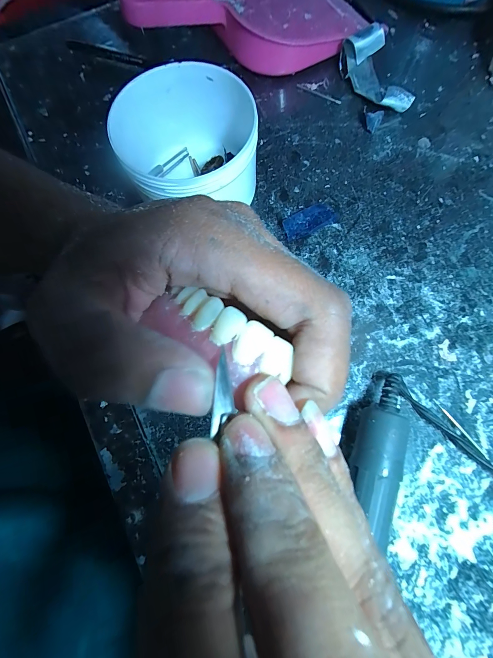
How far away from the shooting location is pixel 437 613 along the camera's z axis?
6.37 inches

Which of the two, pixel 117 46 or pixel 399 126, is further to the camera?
pixel 117 46

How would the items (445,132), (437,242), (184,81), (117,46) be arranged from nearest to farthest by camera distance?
(184,81) → (437,242) → (445,132) → (117,46)

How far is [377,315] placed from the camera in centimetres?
20.5

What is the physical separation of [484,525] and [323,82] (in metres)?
0.353

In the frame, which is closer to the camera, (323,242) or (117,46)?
(323,242)

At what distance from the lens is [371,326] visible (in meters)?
0.203

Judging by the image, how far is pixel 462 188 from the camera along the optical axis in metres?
0.227

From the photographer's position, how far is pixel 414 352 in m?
0.198

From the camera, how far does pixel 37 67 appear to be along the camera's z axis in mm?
278

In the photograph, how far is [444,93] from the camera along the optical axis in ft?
0.823

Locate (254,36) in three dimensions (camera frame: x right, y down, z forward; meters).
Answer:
(0.007, -0.247, 0.242)

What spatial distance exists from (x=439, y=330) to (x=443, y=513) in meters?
0.115

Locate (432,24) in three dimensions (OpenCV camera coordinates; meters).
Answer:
(0.175, -0.286, 0.269)

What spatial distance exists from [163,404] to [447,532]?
20.1cm

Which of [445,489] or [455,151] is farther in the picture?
[455,151]

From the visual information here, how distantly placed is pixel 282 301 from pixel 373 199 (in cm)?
19.9

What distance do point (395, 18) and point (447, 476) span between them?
39.8cm

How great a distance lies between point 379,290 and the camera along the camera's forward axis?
20.9 cm

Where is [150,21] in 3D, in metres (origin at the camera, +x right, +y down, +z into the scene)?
(-0.076, -0.244, 0.227)

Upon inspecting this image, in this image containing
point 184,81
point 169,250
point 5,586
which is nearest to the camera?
point 169,250

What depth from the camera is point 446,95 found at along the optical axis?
251 mm

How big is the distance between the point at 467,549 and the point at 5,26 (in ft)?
1.956
